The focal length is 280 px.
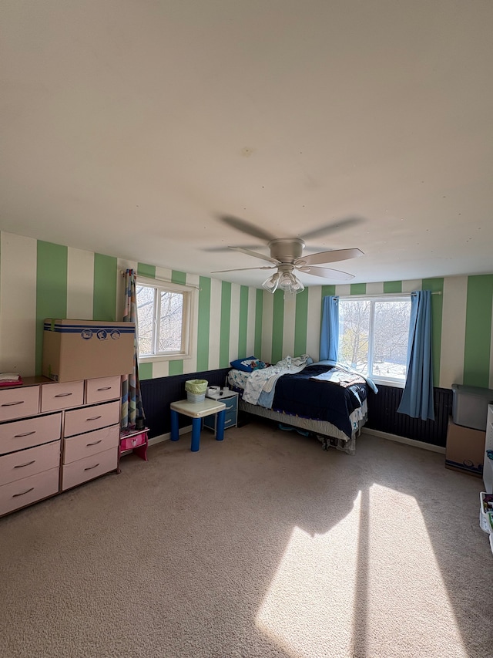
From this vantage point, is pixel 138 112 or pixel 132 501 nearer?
pixel 138 112

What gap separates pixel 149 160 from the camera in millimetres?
1323

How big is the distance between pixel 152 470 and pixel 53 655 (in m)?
1.73

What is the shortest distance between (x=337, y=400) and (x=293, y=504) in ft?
4.57

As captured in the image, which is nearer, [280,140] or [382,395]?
[280,140]

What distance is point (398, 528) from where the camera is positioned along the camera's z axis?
2.38 m

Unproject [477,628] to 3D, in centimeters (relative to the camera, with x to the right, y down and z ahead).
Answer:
(132, 171, 160)

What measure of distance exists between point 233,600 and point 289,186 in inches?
95.7

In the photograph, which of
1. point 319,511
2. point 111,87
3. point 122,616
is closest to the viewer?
point 111,87

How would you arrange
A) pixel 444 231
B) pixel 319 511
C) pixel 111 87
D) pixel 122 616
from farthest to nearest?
1. pixel 319 511
2. pixel 444 231
3. pixel 122 616
4. pixel 111 87

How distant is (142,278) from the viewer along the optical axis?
3.56m

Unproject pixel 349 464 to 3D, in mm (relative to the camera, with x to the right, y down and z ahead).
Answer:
(1259, 1660, 3432)

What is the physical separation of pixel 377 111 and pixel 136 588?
9.03ft

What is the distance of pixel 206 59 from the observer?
0.82 meters

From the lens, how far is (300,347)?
524cm

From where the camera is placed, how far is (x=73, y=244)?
2.82 metres

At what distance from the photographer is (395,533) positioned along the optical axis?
7.59 ft

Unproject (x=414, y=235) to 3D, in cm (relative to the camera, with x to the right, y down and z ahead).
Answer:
(133, -74, 221)

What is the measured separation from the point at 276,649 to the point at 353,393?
2688 mm

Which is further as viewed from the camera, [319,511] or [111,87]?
[319,511]

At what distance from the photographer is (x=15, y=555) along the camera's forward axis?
1967 millimetres

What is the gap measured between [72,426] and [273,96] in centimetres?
297

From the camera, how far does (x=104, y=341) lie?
279cm
